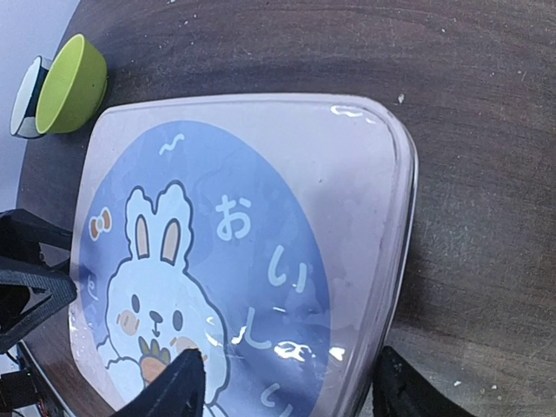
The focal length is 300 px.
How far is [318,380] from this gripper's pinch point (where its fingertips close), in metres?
0.014

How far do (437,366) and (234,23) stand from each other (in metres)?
0.260

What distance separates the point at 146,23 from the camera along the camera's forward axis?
25.1 cm

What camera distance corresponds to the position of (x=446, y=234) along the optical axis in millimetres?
126

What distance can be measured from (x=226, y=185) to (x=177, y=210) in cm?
2.7

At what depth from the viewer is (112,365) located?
0.453 feet

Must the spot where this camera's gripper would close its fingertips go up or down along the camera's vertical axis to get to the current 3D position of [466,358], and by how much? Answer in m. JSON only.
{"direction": "down", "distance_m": 0.021}

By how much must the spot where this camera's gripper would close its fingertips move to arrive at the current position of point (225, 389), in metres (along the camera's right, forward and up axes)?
(-0.024, 0.007, -0.017)

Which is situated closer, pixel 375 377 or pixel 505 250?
pixel 375 377

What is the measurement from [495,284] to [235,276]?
0.393 feet

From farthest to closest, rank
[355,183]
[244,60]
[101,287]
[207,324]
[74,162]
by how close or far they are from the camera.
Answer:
1. [74,162]
2. [244,60]
3. [101,287]
4. [207,324]
5. [355,183]

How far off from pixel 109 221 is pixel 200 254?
7.2 centimetres

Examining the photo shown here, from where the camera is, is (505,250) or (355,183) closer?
(355,183)

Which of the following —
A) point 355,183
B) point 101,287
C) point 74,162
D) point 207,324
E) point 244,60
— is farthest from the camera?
point 74,162

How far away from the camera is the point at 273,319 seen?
92 millimetres

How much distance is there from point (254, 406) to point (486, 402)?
120 mm

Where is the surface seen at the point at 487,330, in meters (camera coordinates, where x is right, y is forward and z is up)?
(0.100, 0.111, -0.061)

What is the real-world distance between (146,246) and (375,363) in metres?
0.108

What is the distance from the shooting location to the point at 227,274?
102 millimetres

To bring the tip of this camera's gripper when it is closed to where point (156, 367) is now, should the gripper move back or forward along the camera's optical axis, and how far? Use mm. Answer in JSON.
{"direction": "forward", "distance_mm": 29}

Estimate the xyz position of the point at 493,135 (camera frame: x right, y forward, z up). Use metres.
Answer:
(0.105, 0.119, 0.036)

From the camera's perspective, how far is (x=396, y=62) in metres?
0.143

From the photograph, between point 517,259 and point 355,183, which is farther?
point 517,259

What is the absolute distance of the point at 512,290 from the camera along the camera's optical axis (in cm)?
10.8

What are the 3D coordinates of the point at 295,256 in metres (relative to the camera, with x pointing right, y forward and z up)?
(0.004, 0.090, -0.016)

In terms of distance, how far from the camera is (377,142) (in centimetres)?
8.2

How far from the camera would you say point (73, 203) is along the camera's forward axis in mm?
269
